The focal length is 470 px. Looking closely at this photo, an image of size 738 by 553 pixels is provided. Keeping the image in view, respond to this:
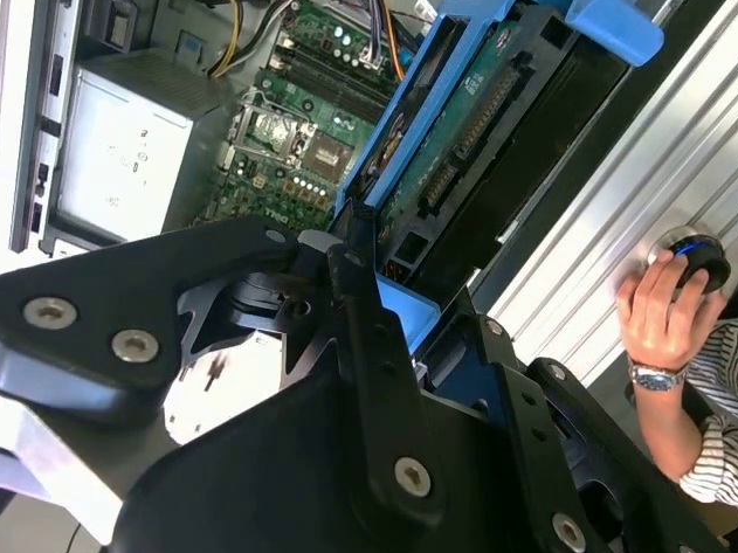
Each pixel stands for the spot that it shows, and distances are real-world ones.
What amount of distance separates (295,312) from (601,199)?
480 mm

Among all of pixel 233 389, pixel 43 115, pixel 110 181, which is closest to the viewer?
pixel 43 115

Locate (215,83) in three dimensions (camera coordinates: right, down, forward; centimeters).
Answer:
(-13.7, -17.3, 41.2)

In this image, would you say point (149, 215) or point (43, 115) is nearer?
point (43, 115)

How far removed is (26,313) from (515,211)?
11.3cm

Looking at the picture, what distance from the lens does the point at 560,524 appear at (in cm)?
7.1

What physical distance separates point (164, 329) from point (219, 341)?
0.110ft

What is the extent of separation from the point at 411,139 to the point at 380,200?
0.90 inches

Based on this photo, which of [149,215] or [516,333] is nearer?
[149,215]

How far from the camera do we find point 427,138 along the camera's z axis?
145mm

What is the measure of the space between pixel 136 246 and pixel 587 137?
29.4cm

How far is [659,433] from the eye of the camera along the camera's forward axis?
25.81 inches

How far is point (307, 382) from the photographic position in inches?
3.28

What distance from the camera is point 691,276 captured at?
472mm

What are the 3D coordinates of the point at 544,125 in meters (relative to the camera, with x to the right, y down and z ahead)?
(0.045, -0.039, 0.118)

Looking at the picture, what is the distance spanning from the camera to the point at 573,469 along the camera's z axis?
0.353ft

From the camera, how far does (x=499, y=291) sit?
35.5cm

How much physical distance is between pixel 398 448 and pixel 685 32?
31.5 centimetres

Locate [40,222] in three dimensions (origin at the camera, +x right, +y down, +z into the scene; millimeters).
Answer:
(-251, -41, 350)

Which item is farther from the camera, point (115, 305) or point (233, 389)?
point (233, 389)

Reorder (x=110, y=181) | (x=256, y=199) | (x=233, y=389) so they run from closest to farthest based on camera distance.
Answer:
(x=110, y=181)
(x=256, y=199)
(x=233, y=389)

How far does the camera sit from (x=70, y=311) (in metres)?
0.07

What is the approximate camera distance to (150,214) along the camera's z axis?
13.96 inches
